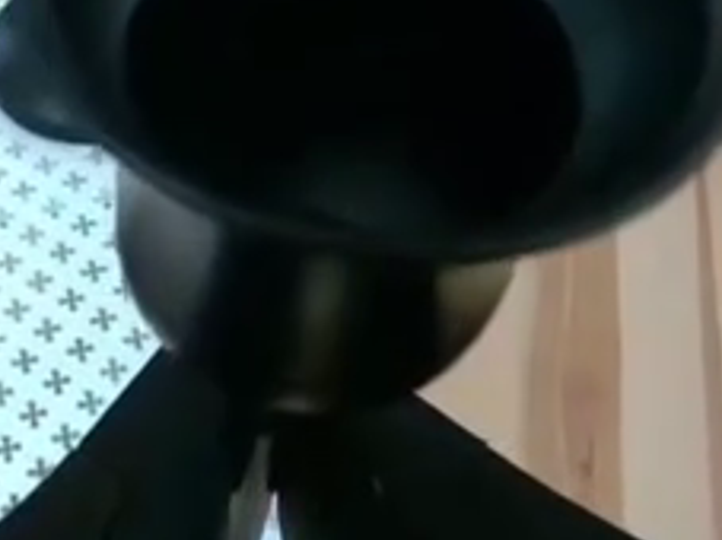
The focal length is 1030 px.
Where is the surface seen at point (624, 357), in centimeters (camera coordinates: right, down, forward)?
(11.5, 3.8, 50.2)

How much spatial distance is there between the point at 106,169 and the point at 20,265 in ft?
0.14

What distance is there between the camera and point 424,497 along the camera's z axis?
70 millimetres

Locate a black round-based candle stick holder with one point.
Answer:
(373, 90)

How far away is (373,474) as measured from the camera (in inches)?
2.87

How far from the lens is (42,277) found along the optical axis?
309mm

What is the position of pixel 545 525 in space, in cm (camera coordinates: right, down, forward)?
(1.1, 1.6, 6.8)

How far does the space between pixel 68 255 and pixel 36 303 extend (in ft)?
0.06

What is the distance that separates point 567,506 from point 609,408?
42.9cm

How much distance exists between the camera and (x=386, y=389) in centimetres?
8.3

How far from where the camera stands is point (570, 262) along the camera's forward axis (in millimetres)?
524

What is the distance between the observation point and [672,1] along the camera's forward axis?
7.3cm

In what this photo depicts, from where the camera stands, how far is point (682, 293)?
52.3 centimetres

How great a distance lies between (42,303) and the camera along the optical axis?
1.000 feet
